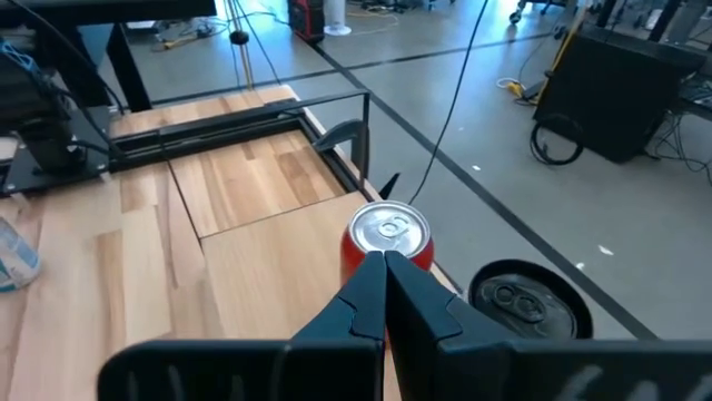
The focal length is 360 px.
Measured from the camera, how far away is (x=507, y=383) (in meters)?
0.039

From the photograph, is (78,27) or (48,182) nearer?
(48,182)

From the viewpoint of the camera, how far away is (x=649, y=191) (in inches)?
73.47

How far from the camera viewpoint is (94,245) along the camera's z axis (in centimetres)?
44.1

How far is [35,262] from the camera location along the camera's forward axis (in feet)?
1.322

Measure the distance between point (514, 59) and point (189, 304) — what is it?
351.9cm

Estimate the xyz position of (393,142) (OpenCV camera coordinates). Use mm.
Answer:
(245, -365, 2179)

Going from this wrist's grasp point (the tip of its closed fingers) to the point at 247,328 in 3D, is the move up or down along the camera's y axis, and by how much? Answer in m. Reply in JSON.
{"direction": "down", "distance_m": 0.093}

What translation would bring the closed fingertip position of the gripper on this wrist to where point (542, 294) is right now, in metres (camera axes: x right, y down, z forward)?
(0.081, 0.026, 0.062)

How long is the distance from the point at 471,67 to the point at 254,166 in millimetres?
2943

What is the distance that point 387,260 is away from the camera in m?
0.098

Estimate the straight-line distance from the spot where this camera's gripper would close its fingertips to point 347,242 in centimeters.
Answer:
13.5

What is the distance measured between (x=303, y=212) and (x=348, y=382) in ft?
1.305

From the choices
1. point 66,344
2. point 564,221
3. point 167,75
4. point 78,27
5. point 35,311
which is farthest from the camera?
point 167,75

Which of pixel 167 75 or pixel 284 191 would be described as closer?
pixel 284 191

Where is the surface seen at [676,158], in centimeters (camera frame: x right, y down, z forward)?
(189.3, -25.5, 207.8)

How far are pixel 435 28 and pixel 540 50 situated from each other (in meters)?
1.067

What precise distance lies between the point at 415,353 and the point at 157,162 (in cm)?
59.9

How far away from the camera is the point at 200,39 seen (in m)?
3.439

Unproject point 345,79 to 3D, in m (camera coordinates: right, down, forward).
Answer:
(-0.058, -0.963, 2.824)

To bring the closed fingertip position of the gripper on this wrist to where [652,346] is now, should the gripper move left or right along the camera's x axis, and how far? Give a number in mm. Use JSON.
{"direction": "right", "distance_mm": 19}

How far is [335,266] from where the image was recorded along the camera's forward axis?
1.215 ft

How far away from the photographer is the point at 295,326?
32.1 centimetres

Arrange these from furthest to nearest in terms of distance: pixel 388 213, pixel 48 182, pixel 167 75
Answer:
pixel 167 75, pixel 48 182, pixel 388 213

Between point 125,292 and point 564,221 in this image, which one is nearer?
point 125,292

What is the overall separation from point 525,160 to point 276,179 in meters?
1.881

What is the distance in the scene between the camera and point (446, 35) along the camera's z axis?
363.5 centimetres
